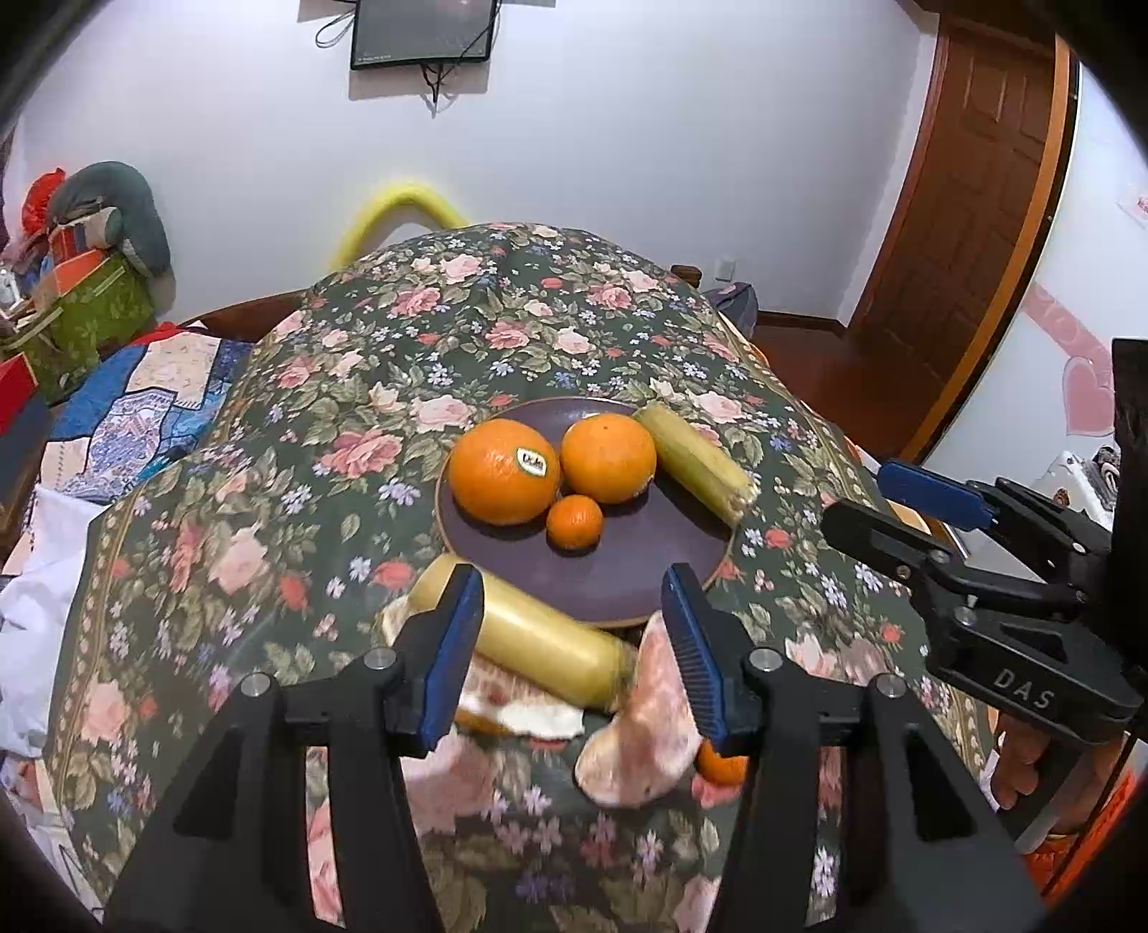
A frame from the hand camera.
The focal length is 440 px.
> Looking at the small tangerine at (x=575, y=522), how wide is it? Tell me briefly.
Close to 3.4 cm.
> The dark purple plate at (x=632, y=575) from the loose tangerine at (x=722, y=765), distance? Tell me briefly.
approx 12.6 cm
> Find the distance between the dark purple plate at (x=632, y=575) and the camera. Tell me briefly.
That's 25.7 cm.
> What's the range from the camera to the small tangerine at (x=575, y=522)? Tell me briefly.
That's 25.3 cm.
